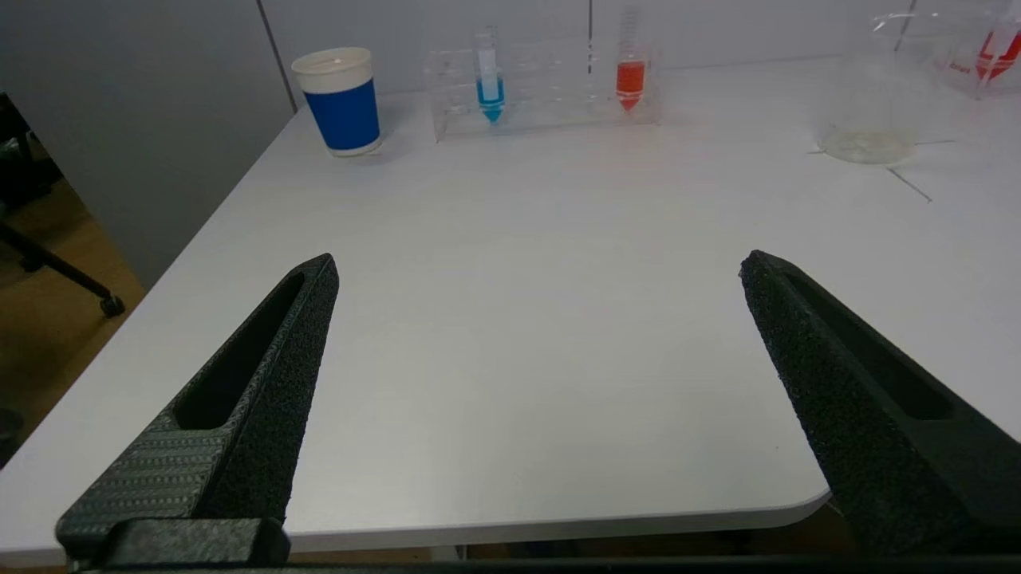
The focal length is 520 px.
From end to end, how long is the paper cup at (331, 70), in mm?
113 millimetres.
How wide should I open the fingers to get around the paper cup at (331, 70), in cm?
6.4 centimetres.
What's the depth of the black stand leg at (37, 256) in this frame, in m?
1.568 metres.
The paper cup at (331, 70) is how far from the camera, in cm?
48.2 centimetres.
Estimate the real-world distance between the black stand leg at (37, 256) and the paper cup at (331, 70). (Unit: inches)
66.2 inches.
